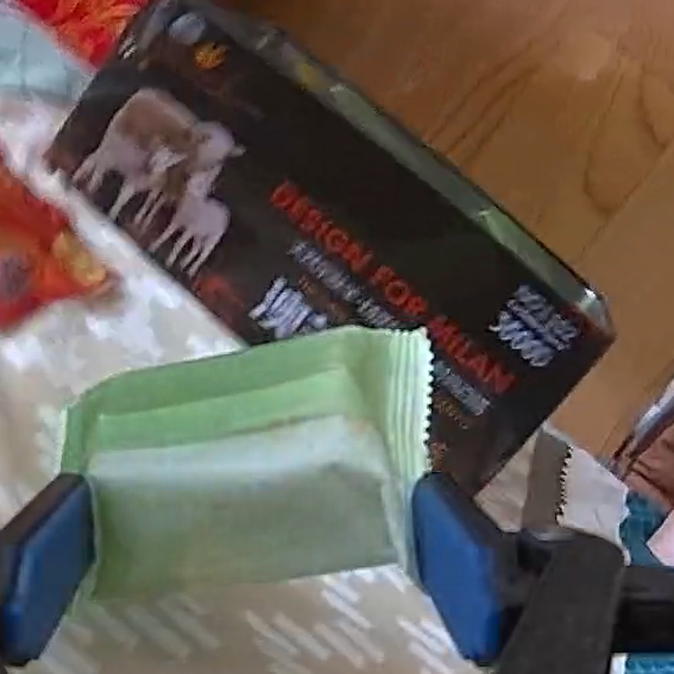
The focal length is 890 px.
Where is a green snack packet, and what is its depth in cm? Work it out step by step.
Location: (279, 461)
Endpoints: (85, 476), (425, 444)
Span in pixels = √((425 − 85)² + (476 − 444)²) = 342 px
True span ≈ 5.4 cm
Distance from the camera = focal length × true span / span in pixels = 890 × 5.4 / 342 = 14.1 cm
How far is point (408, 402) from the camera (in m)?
0.144
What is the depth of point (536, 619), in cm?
7.5
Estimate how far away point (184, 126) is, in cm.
30.4
